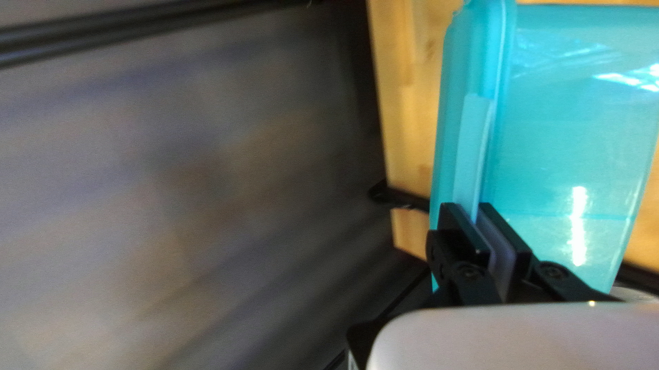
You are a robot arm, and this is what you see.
Estimate the distance from the camera to point x=390, y=27. Answer in a sentence.
Along the camera's viewing axis, point x=390, y=27 is 22.1 in out.
More than 20 in between the camera and point x=127, y=268? Write 1 for yes and 0 for no.
1
How far is point x=474, y=261 from where the picture was taken? Answer in a sentence.
The depth at point x=474, y=261 is 4.6 in.
From this vantage point, how far off is point x=597, y=309? Answer in a sentence.
The camera is separated from point x=597, y=309 by 3.1 in.
How far are point x=271, y=332 and point x=164, y=41 from each other? Answer in a sentence.
From point x=271, y=332 to point x=164, y=41 it is 27.6 in.
Farther one, point x=271, y=332 or point x=164, y=41? Answer in a sentence.
Of point x=271, y=332 and point x=164, y=41, the more remote from the camera is point x=271, y=332.
Give the depth of point x=324, y=180 relative to the camera. Answer in a sentence.
The camera is separated from point x=324, y=180 by 36.6 in.
